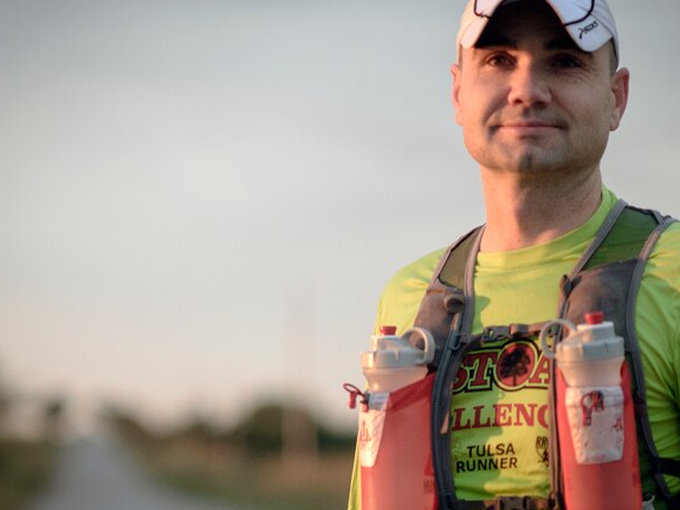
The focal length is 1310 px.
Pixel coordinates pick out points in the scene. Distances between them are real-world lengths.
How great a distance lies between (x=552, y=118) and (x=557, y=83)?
9 cm

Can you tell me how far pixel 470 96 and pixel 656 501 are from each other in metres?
1.10

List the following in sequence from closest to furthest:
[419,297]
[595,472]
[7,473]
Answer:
[595,472] → [419,297] → [7,473]

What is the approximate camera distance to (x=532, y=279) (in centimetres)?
330

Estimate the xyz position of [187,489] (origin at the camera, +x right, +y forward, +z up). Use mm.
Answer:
(-7087, 60925, -10882)

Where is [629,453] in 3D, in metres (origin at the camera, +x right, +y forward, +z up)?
(0.65, 2.93, -0.45)

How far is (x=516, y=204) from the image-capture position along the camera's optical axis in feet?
10.9

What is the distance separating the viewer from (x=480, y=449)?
3202 millimetres

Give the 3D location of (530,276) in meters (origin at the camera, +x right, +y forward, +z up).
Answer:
(0.48, 3.31, -0.05)

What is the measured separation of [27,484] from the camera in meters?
57.2

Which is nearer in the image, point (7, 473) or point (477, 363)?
point (477, 363)

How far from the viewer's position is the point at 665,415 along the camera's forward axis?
3.03m

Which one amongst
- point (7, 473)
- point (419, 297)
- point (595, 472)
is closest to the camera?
point (595, 472)

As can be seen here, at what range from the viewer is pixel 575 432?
2.95 meters

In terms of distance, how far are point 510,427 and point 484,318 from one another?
12.3 inches

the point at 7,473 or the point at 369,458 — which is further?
the point at 7,473

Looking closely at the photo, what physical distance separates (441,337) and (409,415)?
0.23m

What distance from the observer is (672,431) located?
9.97ft

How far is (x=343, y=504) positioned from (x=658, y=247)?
29856 mm

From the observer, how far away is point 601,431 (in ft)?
9.55

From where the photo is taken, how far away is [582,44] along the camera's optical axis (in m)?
3.16

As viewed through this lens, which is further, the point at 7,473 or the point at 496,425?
the point at 7,473

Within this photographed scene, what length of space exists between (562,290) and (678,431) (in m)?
0.43
